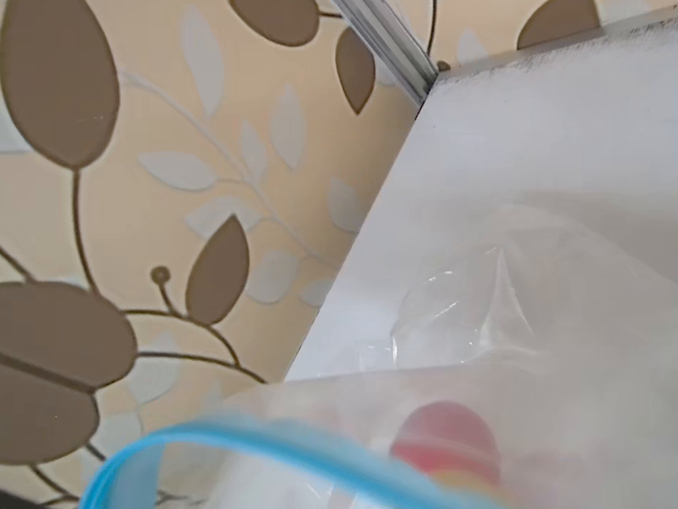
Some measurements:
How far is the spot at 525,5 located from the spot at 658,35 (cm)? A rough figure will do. About 15 centimetres
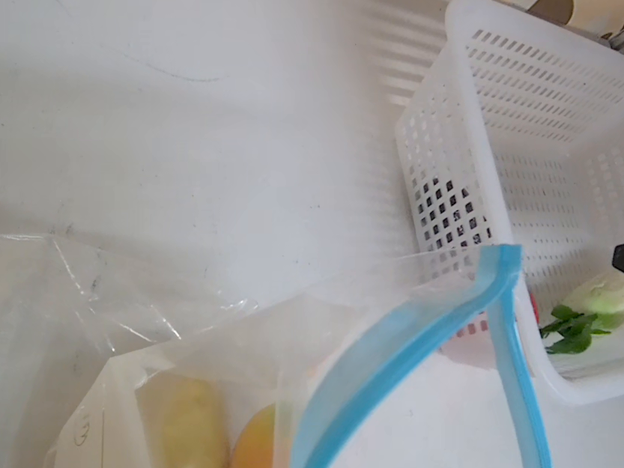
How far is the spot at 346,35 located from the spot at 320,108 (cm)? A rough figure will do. About 8 centimetres
